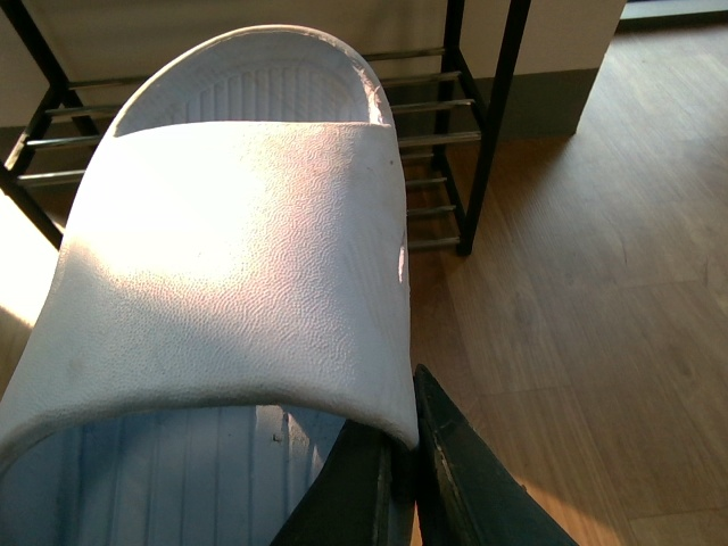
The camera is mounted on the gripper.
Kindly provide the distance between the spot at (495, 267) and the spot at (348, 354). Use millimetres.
614
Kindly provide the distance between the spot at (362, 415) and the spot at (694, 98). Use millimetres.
1106
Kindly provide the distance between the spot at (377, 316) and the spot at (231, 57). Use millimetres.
101
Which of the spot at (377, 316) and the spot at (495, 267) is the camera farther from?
spot at (495, 267)
